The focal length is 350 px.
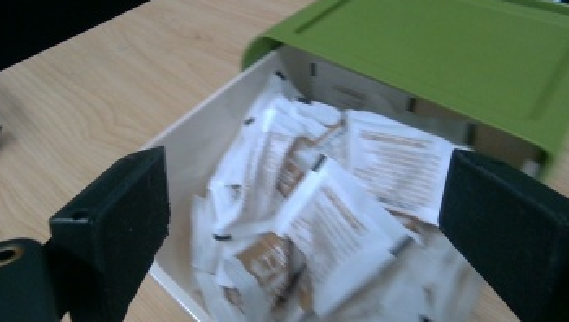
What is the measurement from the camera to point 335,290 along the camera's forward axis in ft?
0.467

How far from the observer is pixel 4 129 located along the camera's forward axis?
32.9cm

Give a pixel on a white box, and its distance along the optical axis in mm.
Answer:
(197, 134), 175 mm

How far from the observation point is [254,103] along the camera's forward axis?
19.7 centimetres

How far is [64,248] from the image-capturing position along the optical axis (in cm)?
6.0

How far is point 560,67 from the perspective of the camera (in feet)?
0.542

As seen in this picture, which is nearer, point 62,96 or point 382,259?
point 382,259

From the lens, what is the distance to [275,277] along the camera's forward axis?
0.164 metres

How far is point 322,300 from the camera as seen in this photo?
144 millimetres

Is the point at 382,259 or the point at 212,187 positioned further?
the point at 212,187

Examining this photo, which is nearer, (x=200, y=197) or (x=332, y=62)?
(x=332, y=62)

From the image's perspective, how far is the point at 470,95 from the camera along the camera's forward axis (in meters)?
0.154

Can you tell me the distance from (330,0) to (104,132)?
0.778ft

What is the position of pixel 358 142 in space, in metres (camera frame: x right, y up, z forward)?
(0.038, 0.010, 0.183)

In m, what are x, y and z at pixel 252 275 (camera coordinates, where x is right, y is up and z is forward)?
(-0.014, -0.050, 0.155)

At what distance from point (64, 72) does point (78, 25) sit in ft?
0.864

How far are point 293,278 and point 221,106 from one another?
9.3 centimetres

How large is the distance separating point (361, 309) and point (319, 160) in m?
0.077
